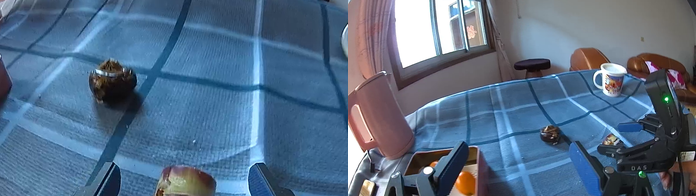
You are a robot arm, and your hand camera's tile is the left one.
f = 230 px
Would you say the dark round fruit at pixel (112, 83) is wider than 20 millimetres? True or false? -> true
